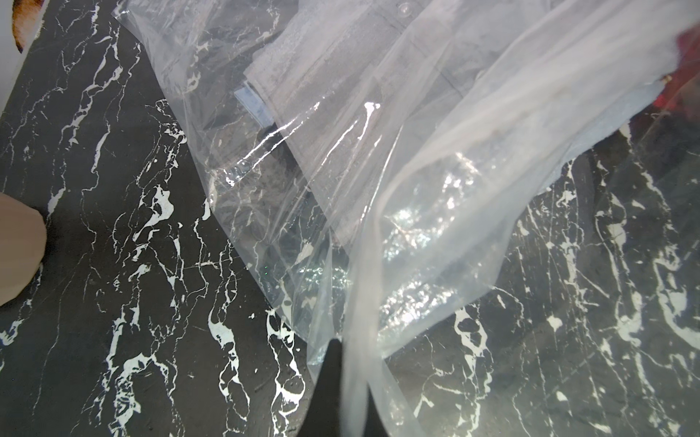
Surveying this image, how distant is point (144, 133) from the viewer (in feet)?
0.929

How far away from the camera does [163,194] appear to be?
0.855 ft

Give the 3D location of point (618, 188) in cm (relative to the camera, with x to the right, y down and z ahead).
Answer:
(25.8, -2.1, 22.8)

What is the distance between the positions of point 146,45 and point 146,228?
0.238 metres

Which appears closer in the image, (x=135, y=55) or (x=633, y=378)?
(x=633, y=378)

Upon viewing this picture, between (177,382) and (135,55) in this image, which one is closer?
(177,382)

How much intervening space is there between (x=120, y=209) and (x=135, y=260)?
58 mm

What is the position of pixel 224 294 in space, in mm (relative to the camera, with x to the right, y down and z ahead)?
(-110, 71, 228)

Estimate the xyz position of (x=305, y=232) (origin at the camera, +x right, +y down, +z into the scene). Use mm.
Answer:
(-35, 17, 231)

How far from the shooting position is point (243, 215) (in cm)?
24.6

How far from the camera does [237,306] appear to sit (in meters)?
0.225

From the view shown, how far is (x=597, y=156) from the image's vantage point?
0.236m

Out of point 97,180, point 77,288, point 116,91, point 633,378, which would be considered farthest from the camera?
point 116,91

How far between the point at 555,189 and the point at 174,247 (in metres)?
0.372

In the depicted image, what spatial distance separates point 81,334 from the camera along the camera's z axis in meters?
0.227

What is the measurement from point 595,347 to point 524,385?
2.60 inches

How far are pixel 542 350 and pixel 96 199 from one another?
451 millimetres

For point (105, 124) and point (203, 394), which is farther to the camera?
point (105, 124)

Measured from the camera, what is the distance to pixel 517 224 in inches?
8.84

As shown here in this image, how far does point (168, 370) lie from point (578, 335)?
349 millimetres

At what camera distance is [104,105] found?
0.299m

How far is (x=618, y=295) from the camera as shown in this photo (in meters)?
0.206

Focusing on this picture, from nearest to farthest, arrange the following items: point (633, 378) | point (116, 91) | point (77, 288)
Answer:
point (633, 378) < point (77, 288) < point (116, 91)
